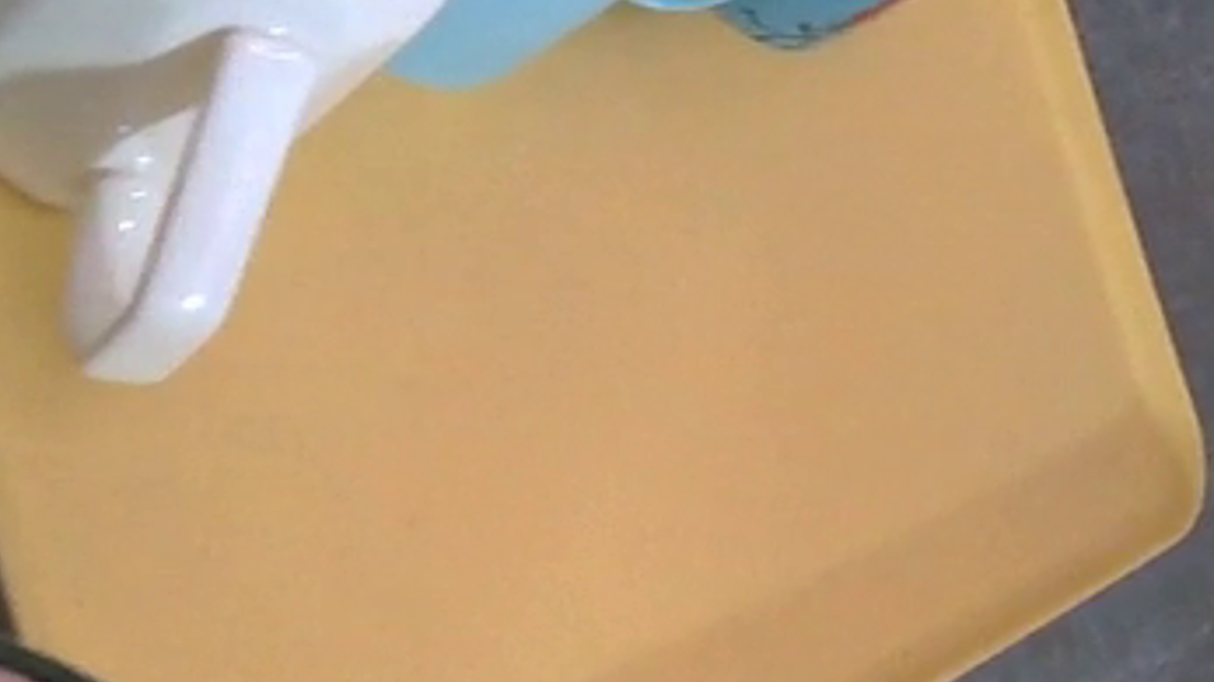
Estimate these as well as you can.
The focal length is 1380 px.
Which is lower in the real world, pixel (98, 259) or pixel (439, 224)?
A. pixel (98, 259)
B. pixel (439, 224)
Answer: B
